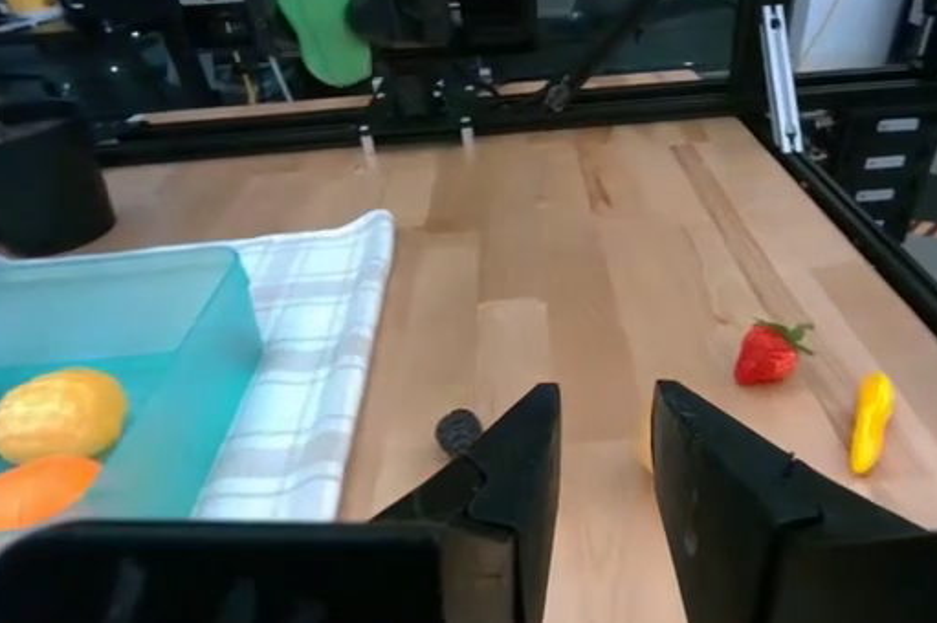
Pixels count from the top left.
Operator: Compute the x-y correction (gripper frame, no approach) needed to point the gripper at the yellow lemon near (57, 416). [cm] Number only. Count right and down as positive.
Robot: -24.7, 8.8
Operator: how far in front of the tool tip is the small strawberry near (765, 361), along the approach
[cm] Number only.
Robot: 19.5
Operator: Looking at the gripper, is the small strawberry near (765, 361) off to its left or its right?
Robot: right
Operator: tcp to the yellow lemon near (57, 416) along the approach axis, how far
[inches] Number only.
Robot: 5.9
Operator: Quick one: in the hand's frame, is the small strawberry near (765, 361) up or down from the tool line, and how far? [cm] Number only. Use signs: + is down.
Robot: 7.9
